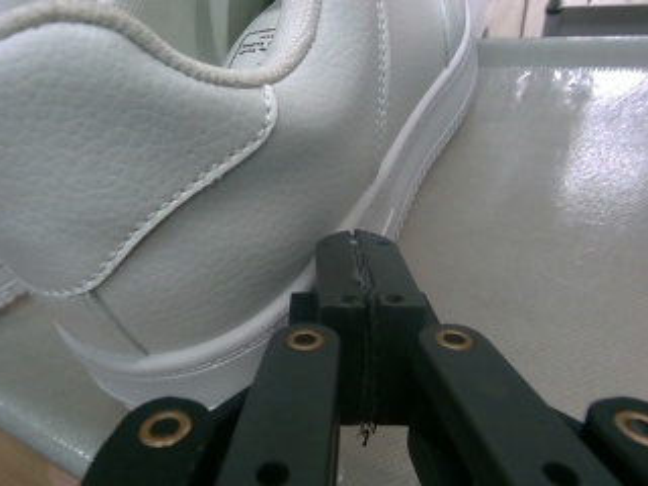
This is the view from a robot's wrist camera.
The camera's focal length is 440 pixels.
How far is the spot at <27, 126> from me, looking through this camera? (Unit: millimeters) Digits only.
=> 64
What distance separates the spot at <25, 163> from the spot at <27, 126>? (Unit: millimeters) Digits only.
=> 7
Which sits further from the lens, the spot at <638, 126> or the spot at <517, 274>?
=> spot at <638, 126>
